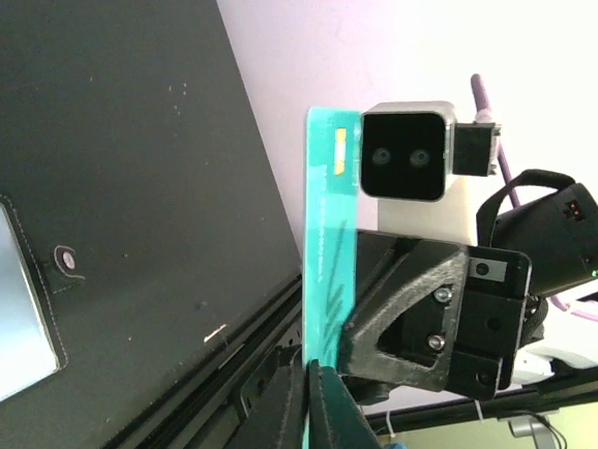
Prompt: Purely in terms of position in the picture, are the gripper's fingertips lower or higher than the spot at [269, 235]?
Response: lower

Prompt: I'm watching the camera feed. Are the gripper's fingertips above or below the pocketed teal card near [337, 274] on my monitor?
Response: below

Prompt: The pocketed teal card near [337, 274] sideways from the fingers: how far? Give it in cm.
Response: right: 0.9 cm

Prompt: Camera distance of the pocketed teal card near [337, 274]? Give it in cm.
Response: 12.0 cm

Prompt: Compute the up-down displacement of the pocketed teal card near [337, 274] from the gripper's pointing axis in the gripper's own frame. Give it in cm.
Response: up: 1.2 cm

